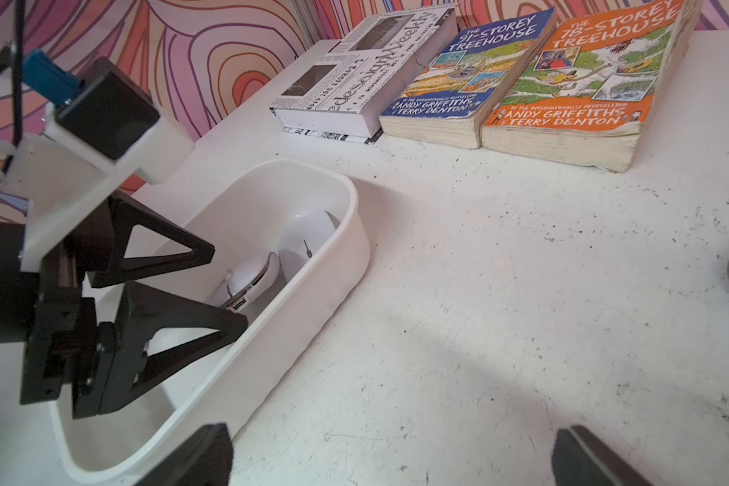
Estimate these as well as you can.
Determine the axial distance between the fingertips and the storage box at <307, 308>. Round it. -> approximately 14 cm
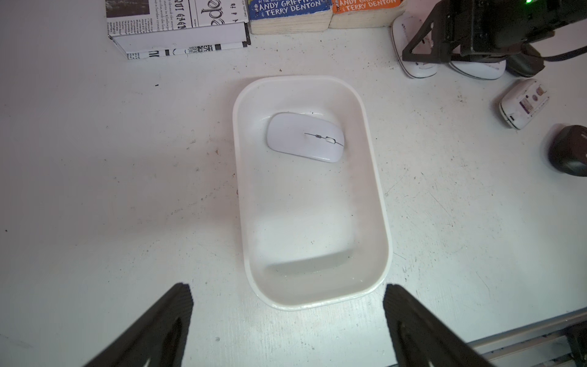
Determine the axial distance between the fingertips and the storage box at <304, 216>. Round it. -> approximately 17 cm
